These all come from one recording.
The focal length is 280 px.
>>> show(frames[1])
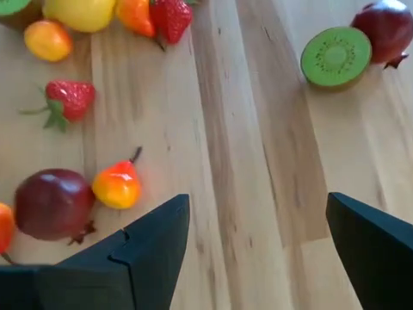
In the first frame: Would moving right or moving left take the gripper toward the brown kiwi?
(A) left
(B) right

(A)

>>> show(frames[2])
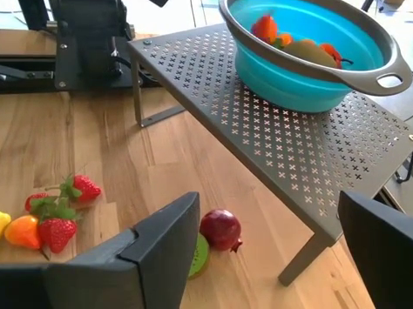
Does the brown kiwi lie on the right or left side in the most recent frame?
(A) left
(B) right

(B)

